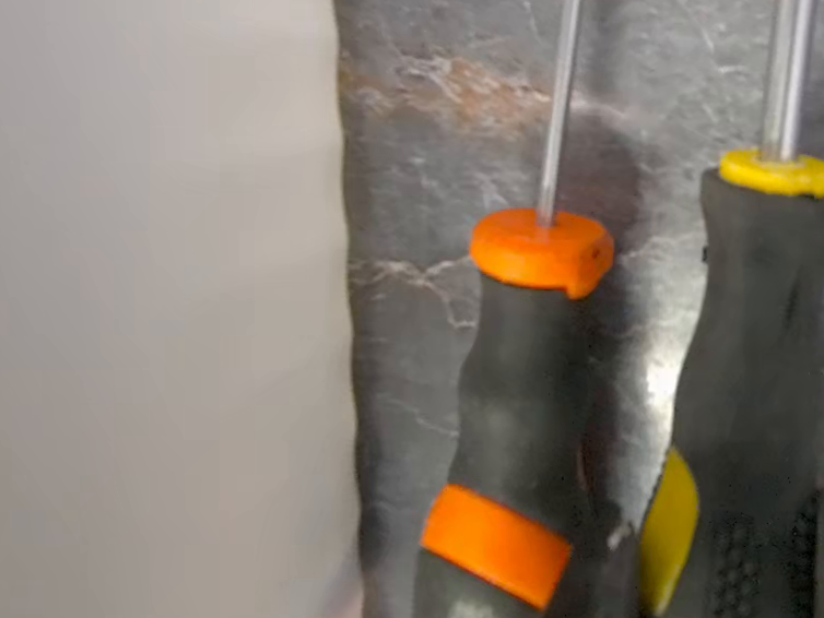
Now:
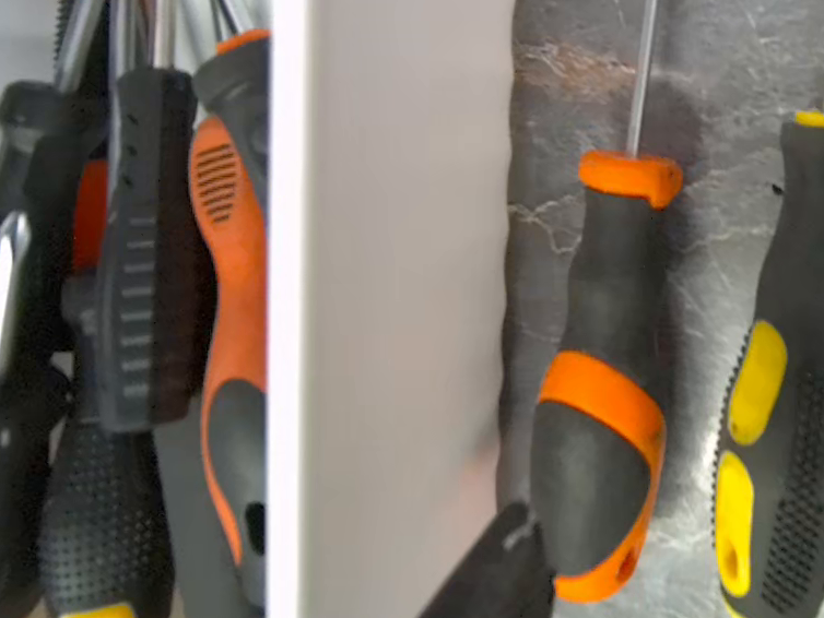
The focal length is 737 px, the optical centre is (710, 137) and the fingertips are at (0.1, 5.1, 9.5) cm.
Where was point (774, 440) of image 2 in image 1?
[681, 613]
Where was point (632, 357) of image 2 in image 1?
[542, 496]
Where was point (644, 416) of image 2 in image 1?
[556, 573]
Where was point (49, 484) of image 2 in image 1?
out of view
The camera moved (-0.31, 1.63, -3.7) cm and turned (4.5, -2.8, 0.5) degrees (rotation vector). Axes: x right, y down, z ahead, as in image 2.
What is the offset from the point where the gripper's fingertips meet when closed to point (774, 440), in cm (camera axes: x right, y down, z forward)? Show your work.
In image 1: (681, 613)
Lens distortion: small
Corrected for the turn = (681, 613) rotated by (-4.5, 2.8, -0.5) degrees = (721, 699)
Disparity in y = 699 - 440 = 259 px
Pixels from centre = 699 - 137 = 562 px
Depth = (focal length · move down - pixels from centre · move ahead) / disparity = (737 · 1.63 - 562 · (-3.7)) / 259 = (1201.31 - (-2079.4)) / 259 = 3280.71 / 259 = 12.7 cm
Right of the camera ≈ 1.1 cm
Down from the camera ≈ 4.9 cm
Offset = (right, down, depth) - fingertips = (1.1, 4.9, 12.7) - (0.1, 5.1, 9.5) = (1.0, -0.2, 3.2) cm
Between the fingers? no
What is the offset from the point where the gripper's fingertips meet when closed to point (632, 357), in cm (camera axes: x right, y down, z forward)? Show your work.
In image 1: (542, 496)
Lens distortion: small
Corrected for the turn = (542, 496) rotated by (-4.5, 2.8, -0.5) degrees = (577, 568)
Disparity in y = 568 - 357 = 211 px
Pixels from centre = 568 - 137 = 431 px
Depth = (focal length · move down - pixels from centre · move ahead) / disparity = (737 · 1.63 - 431 · (-3.7)) / 211 = (1201.31 - (-1594.7)) / 211 = 2796.01 / 211 = 13.3 cm
Right of the camera ≈ -1.4 cm
Down from the camera ≈ 3.7 cm
Offset = (right, down, depth) - fingertips = (-1.4, 3.7, 13.3) - (0.1, 5.1, 9.5) = (-1.5, -1.4, 3.8) cm
Between the fingers? no
